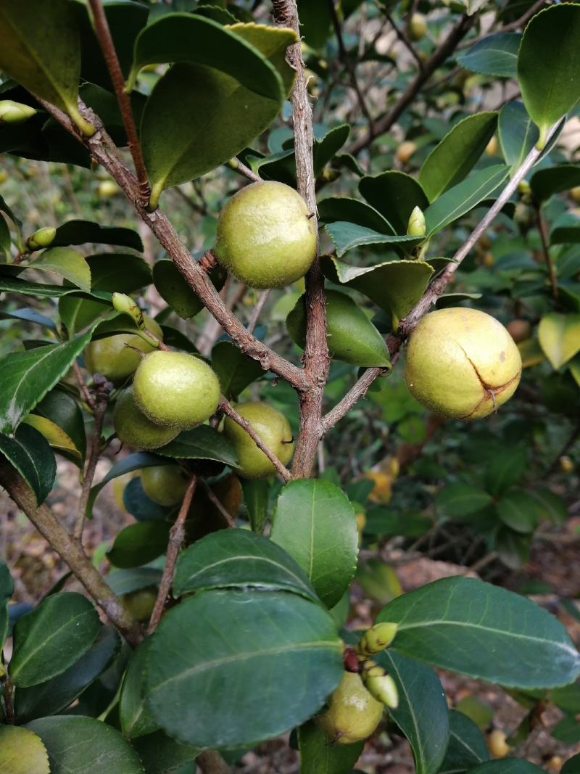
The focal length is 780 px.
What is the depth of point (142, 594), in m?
0.361
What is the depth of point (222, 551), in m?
0.226
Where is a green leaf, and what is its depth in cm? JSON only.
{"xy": [241, 665], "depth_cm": 20.2}
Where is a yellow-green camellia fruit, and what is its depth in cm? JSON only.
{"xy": [462, 364], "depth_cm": 25.4}
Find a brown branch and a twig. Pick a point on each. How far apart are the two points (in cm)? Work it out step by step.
Brown branch: at (180, 250), depth ~ 23.8 cm
Twig: at (172, 555), depth ~ 29.8 cm
Offset across the image ~ 10.6 cm
Depth offset = 29.8 - 23.8 = 6.0 cm
Total distance = sqrt(offset across the image**2 + depth offset**2) = sqrt(10.6**2 + 6.0**2) = 12.2 cm
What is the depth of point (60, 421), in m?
0.309
